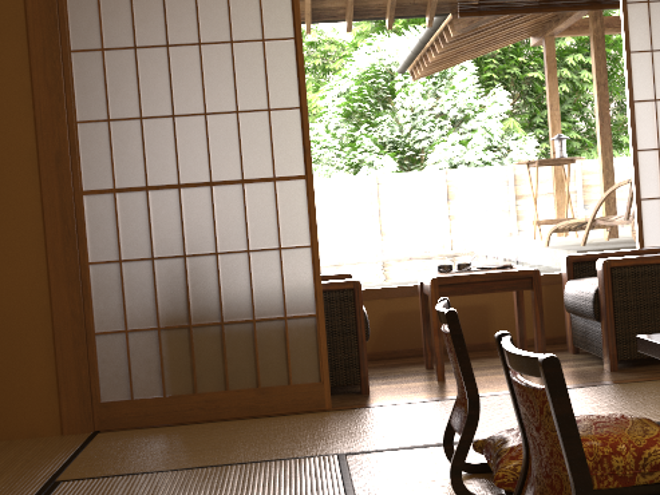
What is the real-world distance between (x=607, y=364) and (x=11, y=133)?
112 inches

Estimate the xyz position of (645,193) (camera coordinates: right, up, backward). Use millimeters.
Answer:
(3217, 553, -11880)

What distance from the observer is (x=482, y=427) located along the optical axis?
172 inches

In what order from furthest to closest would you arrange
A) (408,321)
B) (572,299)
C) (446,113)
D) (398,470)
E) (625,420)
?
(446,113), (408,321), (572,299), (398,470), (625,420)

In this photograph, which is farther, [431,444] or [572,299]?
[572,299]

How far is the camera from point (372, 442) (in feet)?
14.0

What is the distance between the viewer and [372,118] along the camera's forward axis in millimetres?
17448

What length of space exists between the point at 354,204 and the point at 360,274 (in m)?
3.26

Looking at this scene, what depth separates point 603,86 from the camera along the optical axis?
960cm

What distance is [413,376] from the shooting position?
5.90m

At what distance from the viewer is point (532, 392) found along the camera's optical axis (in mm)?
2159

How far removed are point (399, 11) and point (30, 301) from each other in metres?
4.24

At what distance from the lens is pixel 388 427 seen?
453 cm

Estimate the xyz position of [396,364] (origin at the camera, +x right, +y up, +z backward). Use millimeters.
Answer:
(365, -636, -6427)

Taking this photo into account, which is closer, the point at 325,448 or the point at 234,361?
the point at 325,448

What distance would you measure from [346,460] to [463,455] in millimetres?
900

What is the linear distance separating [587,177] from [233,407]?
8615 millimetres

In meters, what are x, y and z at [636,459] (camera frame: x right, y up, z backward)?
(0.82, -0.57, -3.10)

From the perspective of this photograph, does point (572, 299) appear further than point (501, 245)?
No

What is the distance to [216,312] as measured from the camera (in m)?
7.96

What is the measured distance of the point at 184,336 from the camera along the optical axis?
7.99 m

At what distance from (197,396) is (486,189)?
8.24 meters

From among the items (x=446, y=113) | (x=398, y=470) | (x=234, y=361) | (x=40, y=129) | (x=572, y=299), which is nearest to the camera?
(x=398, y=470)
